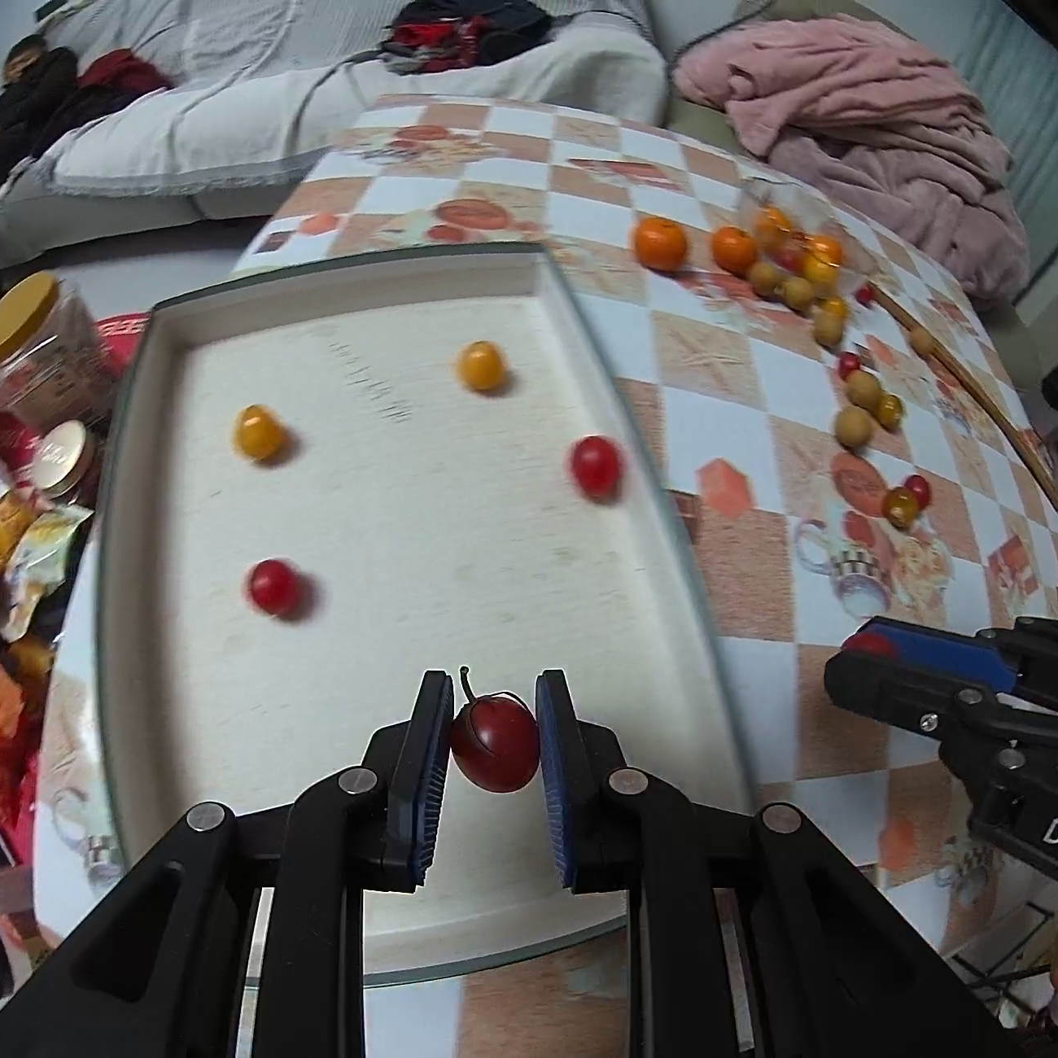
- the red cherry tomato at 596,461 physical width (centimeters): 2
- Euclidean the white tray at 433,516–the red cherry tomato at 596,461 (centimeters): 7
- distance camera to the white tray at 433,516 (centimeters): 19
